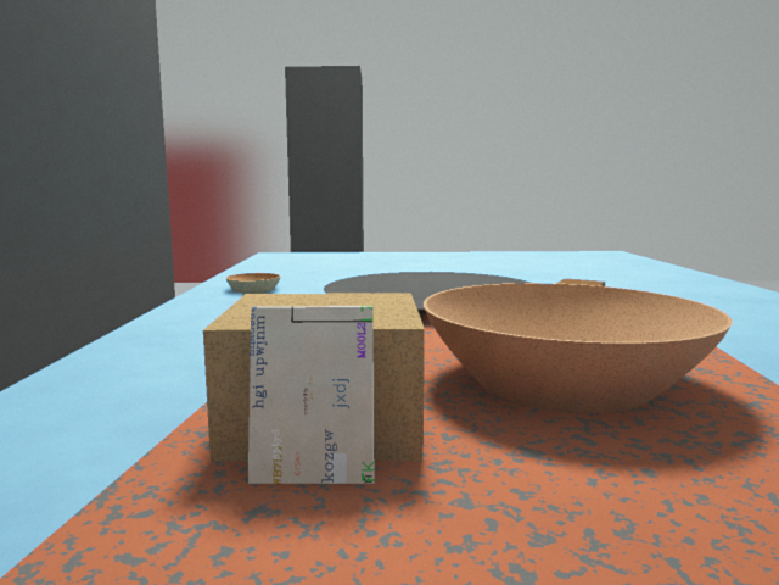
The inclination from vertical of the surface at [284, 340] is 17°.
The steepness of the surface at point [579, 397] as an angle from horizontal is 49°.
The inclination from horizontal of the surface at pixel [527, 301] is 58°.
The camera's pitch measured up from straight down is 80°.
